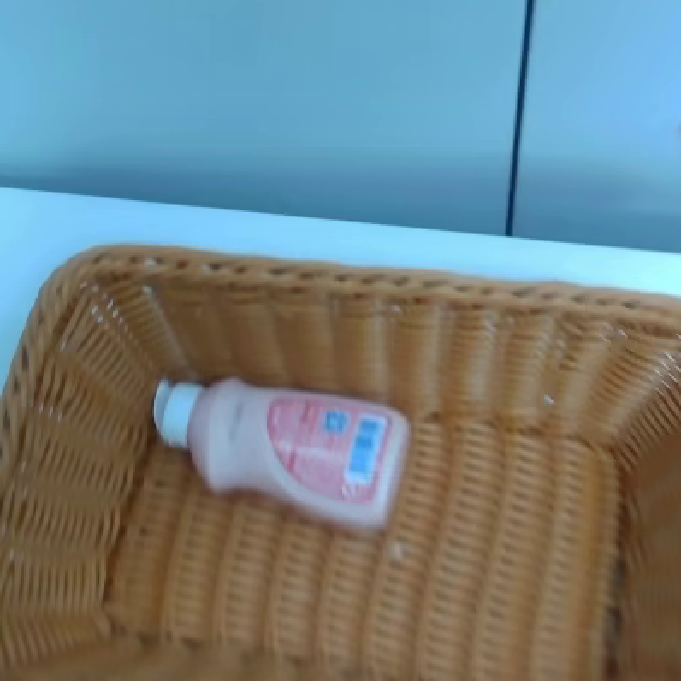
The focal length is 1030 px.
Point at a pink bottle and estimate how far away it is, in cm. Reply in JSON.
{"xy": [322, 454], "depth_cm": 43.8}
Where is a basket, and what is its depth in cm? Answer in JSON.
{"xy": [568, 536], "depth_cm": 44.9}
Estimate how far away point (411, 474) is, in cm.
46.7
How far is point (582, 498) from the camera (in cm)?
45.5
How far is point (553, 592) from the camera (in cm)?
44.0
